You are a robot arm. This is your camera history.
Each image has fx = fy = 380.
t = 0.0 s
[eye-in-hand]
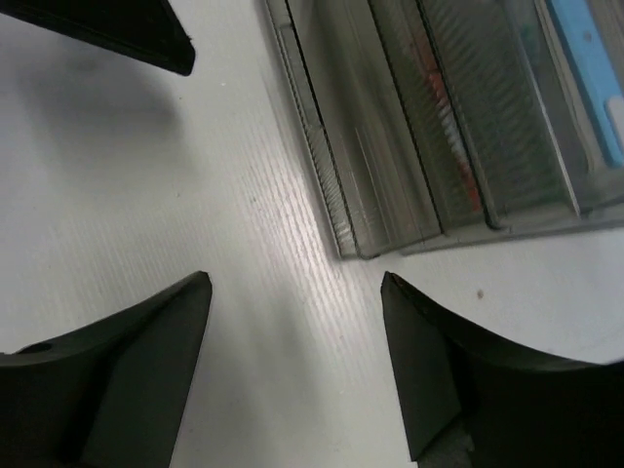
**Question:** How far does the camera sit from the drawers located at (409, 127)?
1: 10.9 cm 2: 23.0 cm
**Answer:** 2: 23.0 cm

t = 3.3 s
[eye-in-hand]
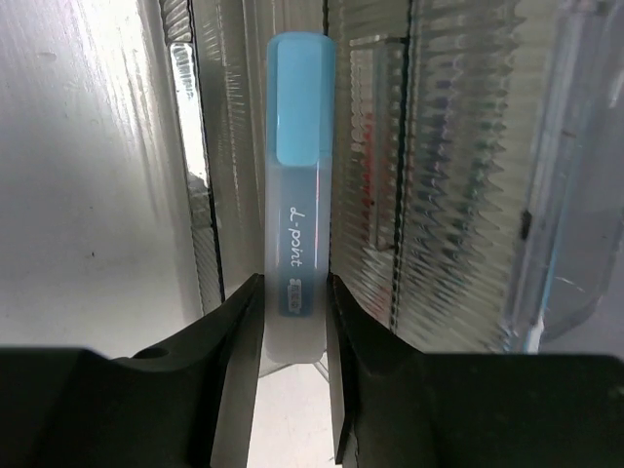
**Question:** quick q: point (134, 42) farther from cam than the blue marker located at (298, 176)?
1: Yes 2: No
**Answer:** 1: Yes

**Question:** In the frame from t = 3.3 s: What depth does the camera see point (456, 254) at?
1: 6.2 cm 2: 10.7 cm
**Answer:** 2: 10.7 cm

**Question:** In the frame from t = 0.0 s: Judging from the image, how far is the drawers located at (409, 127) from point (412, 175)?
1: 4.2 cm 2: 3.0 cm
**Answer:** 2: 3.0 cm

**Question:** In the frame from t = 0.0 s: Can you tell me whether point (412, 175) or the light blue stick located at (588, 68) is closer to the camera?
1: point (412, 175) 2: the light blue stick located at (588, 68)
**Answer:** 2: the light blue stick located at (588, 68)

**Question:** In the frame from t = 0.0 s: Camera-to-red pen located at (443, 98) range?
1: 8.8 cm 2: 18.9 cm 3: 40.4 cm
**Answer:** 2: 18.9 cm

